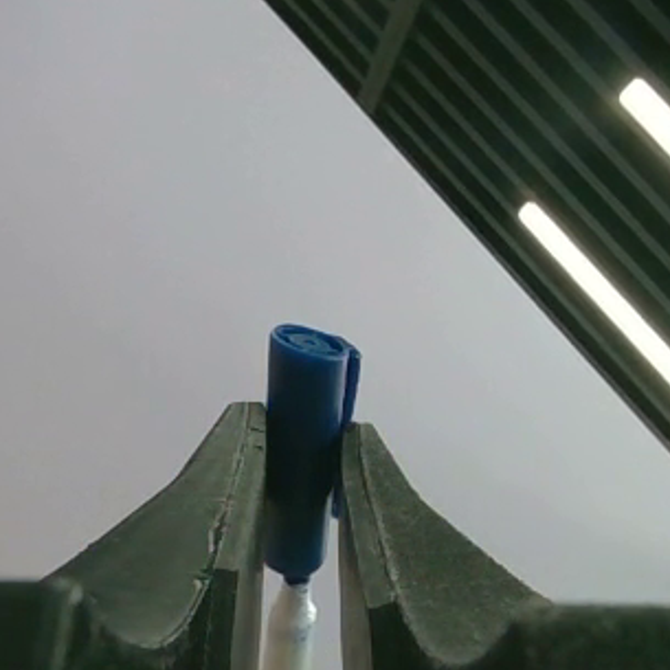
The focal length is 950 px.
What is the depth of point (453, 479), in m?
0.84
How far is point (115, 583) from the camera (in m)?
0.08
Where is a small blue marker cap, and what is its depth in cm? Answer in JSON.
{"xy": [313, 354], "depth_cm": 13.4}
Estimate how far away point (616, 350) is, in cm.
278.1
